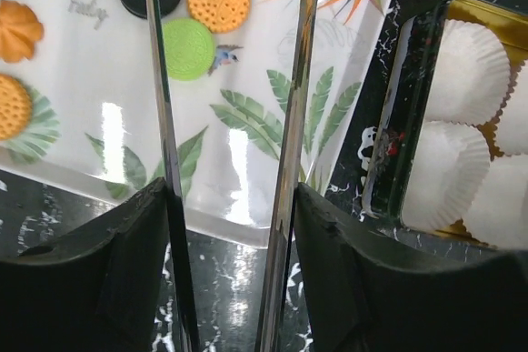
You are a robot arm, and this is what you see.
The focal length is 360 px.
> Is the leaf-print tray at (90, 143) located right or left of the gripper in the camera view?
Left
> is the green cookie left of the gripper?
Yes
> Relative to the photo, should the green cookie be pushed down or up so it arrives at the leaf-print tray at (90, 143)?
Down
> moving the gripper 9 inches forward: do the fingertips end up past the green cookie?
Yes
